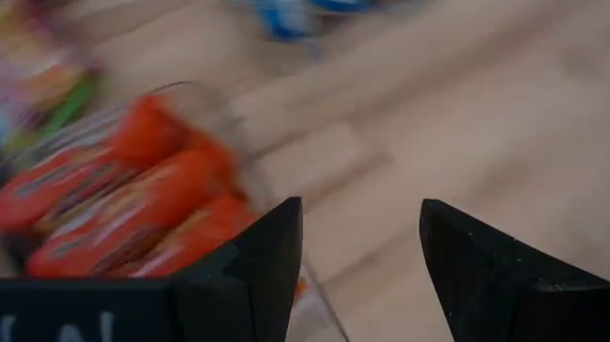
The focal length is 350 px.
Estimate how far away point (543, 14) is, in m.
0.417
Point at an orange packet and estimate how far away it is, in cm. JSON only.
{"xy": [108, 237], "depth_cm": 22.7}
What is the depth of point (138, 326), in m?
0.034
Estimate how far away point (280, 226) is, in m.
0.080
